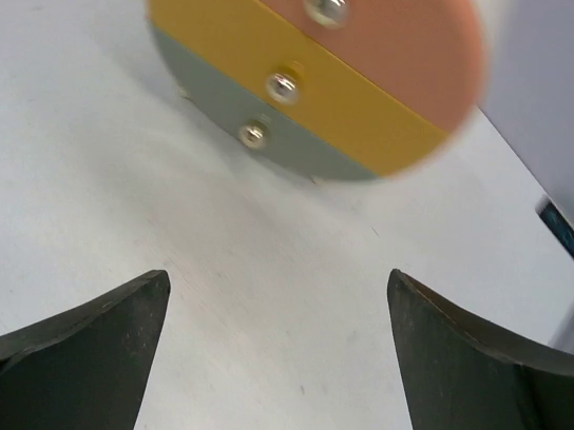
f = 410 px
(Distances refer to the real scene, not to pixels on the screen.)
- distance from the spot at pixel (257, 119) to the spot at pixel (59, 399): 28.9 centimeters
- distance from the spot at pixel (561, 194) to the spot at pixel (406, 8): 44.3 centimeters
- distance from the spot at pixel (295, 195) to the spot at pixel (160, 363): 19.7 centimeters
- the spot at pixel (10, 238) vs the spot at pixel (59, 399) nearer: the spot at pixel (59, 399)
